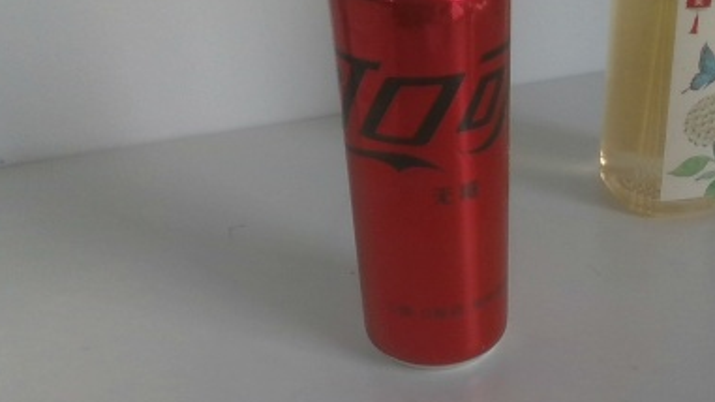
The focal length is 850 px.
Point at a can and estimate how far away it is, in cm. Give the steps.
Position in the image: (421, 141)
Edges: (346, 150), (507, 150)
Apparent span = 507 - 346 = 161 px
Physical span ~ 5.3 cm
Distance = focal length * physical span / apparent span = 850 * 5.3 / 161 = 28.0 cm
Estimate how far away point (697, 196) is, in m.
0.41
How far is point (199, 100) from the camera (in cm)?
52.1
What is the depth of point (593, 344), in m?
0.34
